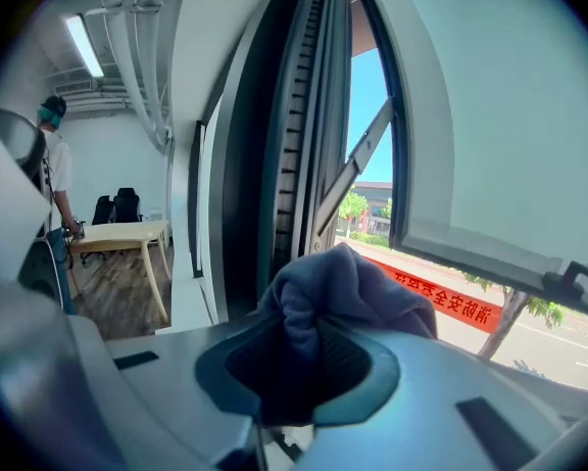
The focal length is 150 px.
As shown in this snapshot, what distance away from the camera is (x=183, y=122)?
115.6cm

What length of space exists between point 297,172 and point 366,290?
92mm

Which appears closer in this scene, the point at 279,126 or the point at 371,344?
the point at 371,344

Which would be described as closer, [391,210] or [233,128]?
[233,128]

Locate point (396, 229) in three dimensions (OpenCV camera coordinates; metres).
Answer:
(0.226, -0.013, 0.299)

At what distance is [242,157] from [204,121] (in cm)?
166.1

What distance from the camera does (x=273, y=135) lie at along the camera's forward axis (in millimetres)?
99

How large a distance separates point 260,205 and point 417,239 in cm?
34.3

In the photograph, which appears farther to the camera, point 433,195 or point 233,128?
point 433,195

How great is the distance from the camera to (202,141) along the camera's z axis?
1.248 metres

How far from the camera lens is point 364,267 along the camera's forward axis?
9.3 cm

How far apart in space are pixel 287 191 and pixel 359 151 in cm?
12.3

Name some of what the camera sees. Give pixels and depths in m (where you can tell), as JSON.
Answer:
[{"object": "dark blue cloth", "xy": [348, 284], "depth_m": 0.089}, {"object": "road", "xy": [557, 356]}, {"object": "person", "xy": [52, 161]}, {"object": "red banner", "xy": [440, 300]}]

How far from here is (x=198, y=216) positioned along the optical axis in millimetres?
1476

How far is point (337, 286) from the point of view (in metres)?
0.090

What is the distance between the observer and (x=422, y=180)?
0.239 metres

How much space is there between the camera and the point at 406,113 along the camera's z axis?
0.199 meters

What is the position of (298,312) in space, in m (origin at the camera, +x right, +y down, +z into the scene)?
(0.002, 0.048, 0.091)
